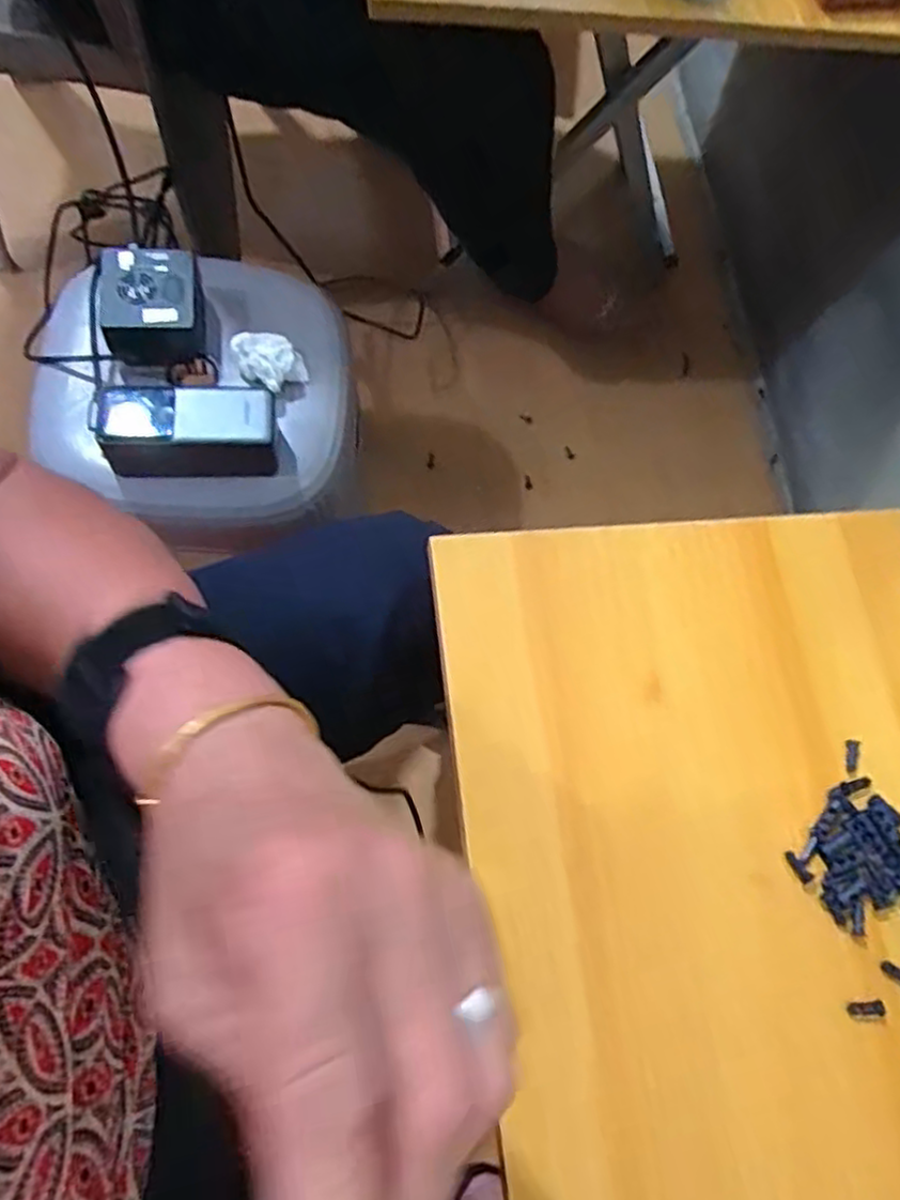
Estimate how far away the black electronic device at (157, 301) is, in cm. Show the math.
Endpoints: (150, 249), (150, 368)
Physical span ≈ 9.8 cm
Span in pixels = 368 − 249 = 119 px
Focal length ≈ 740 px
Distance from the camera = focal length × physical span ÷ span in pixels = 740 × 9.8 ÷ 119 = 60.9 cm
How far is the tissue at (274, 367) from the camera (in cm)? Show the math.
Endpoints: (235, 363), (304, 363)
Physical span ≈ 5.8 cm
Span in pixels = 304 − 235 = 69 px
Distance from the camera = focal length × physical span ÷ span in pixels = 740 × 5.8 ÷ 69 = 62.2 cm
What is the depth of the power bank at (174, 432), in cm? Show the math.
Endpoints: (94, 432), (276, 432)
Physical span ≈ 14.2 cm
Span in pixels = 276 − 94 = 182 px
Distance from the camera = focal length × physical span ÷ span in pixels = 740 × 14.2 ÷ 182 = 57.7 cm
